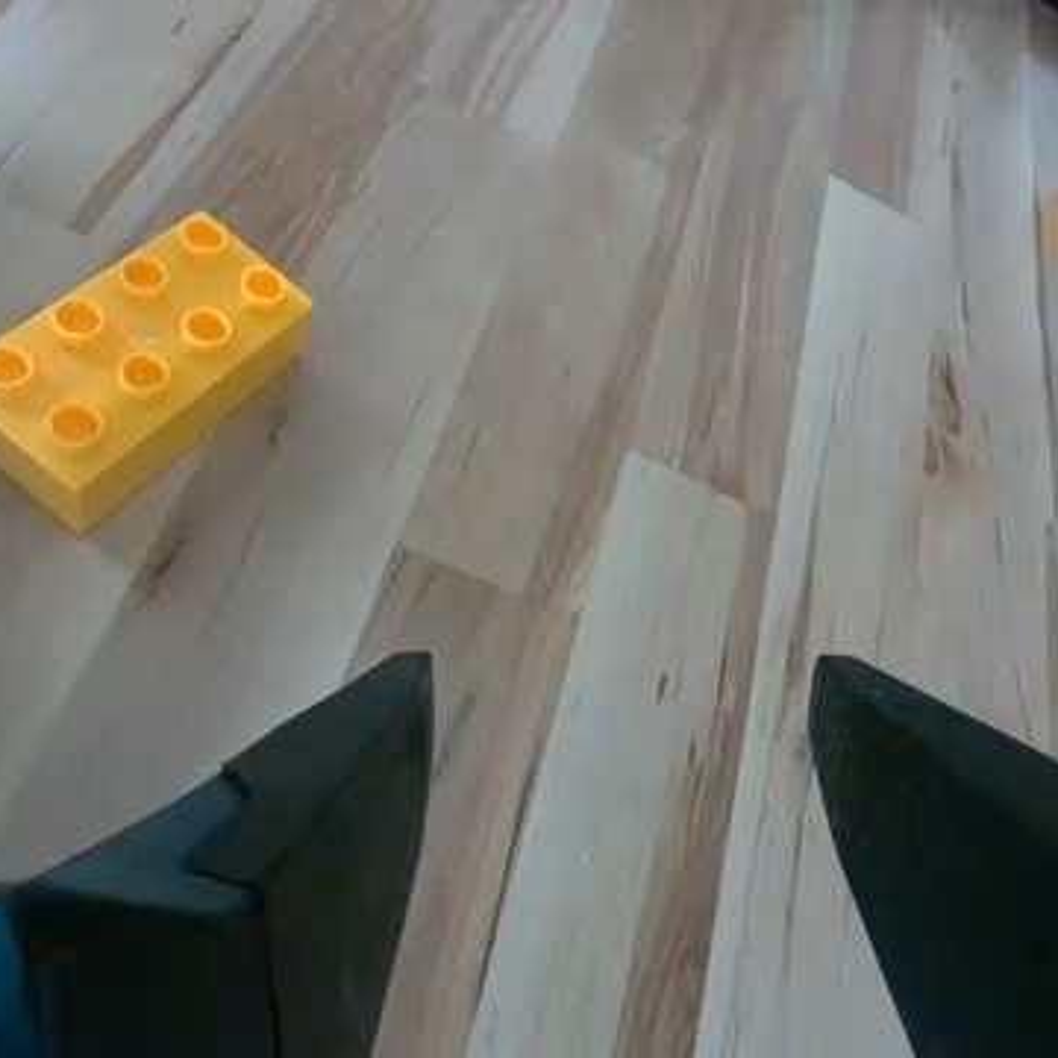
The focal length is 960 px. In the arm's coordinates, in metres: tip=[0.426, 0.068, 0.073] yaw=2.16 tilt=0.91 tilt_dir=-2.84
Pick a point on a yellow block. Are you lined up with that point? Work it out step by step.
Yellow block: pixel (127, 362)
Spot straight below the gripper: (455, 845)
Error right in the image ~ -0.072 m
Error up in the image ~ 0.076 m
Image right, in the arm's axes = (cos(yaw), sin(yaw)) = (cos(2.16), sin(2.16)) = (-0.556, 0.831)
Image up, in the arm's axes = (-sin(yaw), cos(yaw)) = (-0.831, -0.556)
Move = error right * image right + error up * image up = -0.072 * (-0.556, 0.831) + 0.076 * (-0.831, -0.556) = (-0.023, -0.102) m
Target = tip + move = (0.426, 0.068) + (-0.023, -0.102) = (0.403, -0.034) m
Distance to move = sqrt((-0.023)**2 + (-0.102)**2) = 0.105 m
Lined up (within 0.02 m)? 0.105 >= 0.02, so no
